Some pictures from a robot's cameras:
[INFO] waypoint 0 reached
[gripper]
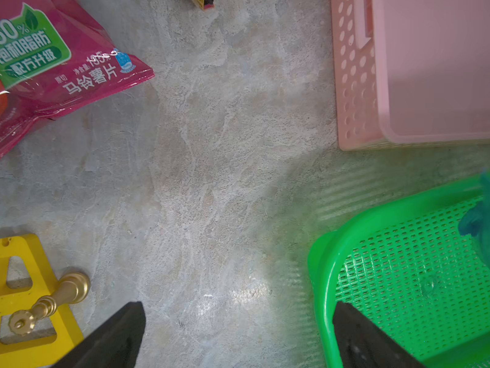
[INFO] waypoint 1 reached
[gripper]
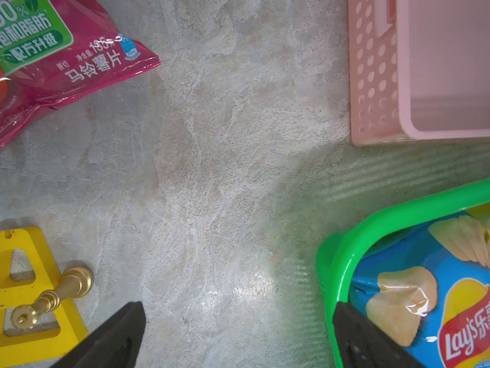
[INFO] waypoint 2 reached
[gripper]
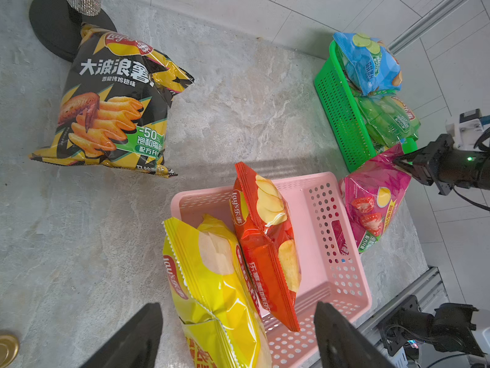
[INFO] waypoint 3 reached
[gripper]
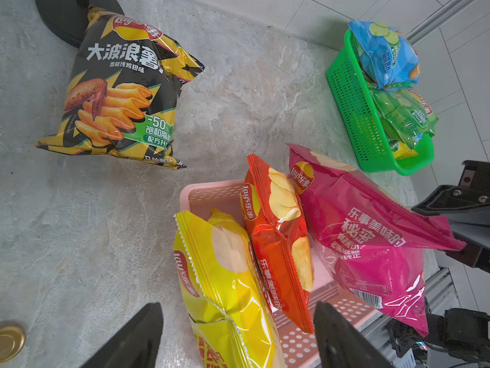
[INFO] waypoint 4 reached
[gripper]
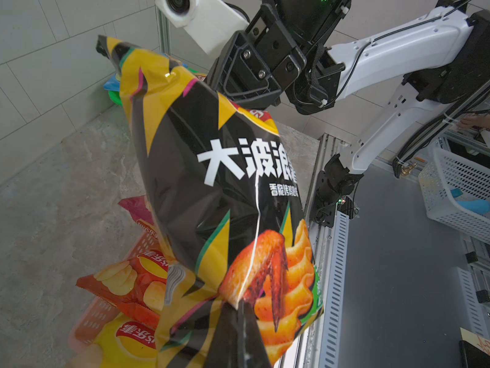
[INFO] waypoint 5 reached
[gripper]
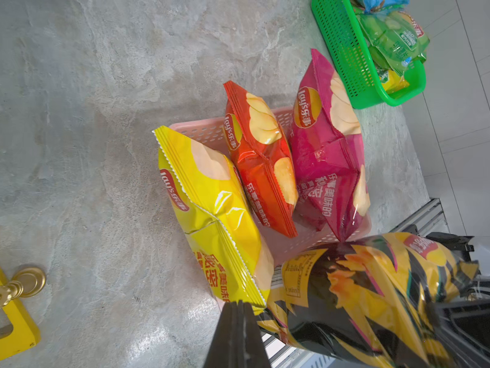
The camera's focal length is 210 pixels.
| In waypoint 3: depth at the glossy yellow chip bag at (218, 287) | 14.5 centimeters |
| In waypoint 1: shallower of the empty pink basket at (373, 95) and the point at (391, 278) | the point at (391, 278) |
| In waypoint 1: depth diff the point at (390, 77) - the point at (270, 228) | -5.7 centimeters |
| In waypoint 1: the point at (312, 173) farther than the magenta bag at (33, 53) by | 9.0 centimeters |
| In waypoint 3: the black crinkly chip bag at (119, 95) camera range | 24.0 centimeters |
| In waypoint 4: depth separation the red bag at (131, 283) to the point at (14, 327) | 5.6 centimeters |
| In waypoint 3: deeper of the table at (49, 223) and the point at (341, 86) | the point at (341, 86) |
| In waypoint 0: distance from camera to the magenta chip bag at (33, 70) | 16.1 centimeters |
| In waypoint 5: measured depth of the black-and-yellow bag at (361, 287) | 16.6 centimeters |
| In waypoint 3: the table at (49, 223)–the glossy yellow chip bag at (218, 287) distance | 24.1 centimeters |
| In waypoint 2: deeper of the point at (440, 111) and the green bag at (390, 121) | the point at (440, 111) |
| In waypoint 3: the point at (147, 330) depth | 7.7 centimeters |
